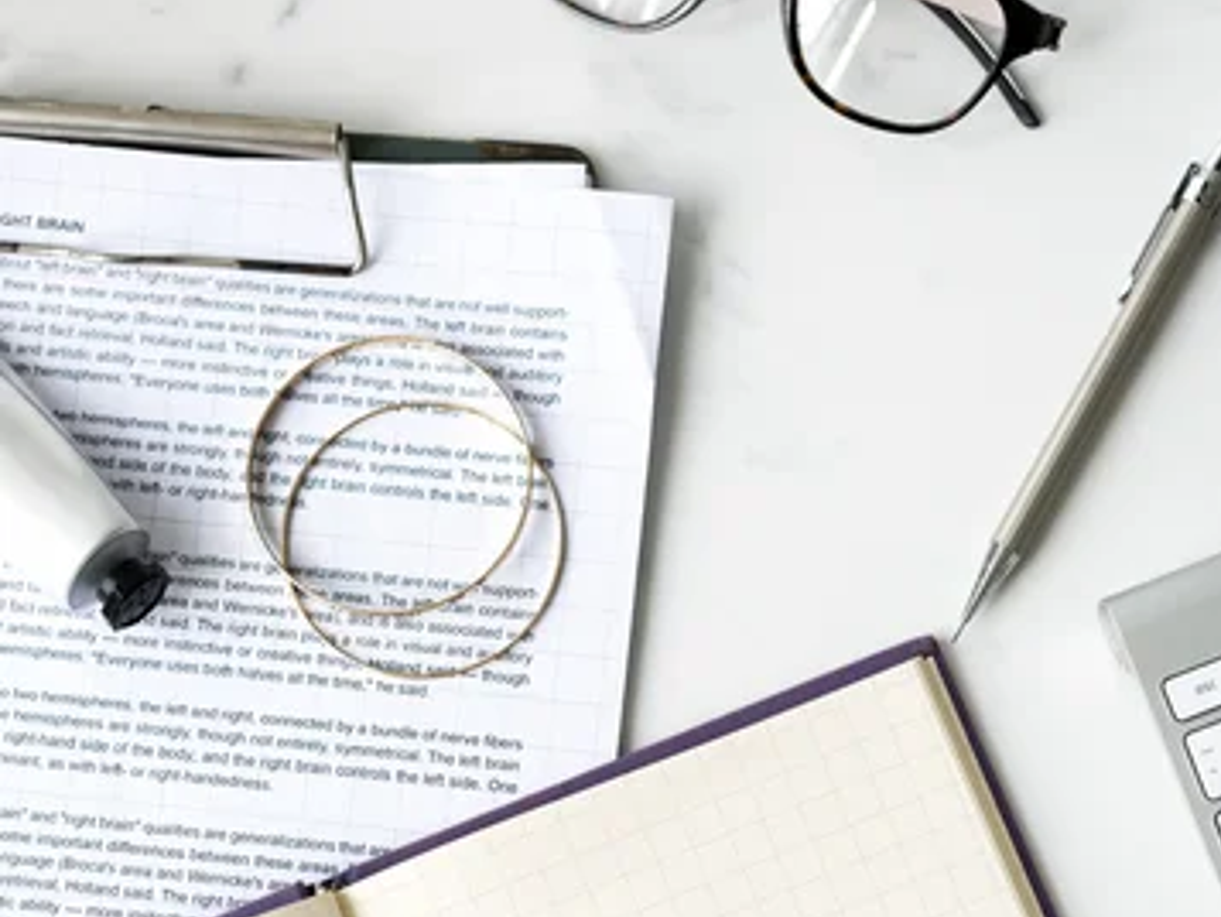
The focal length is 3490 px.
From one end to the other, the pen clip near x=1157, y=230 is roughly 4 cm.
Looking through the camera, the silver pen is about 84 cm away.
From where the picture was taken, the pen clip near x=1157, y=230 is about 84 cm away.
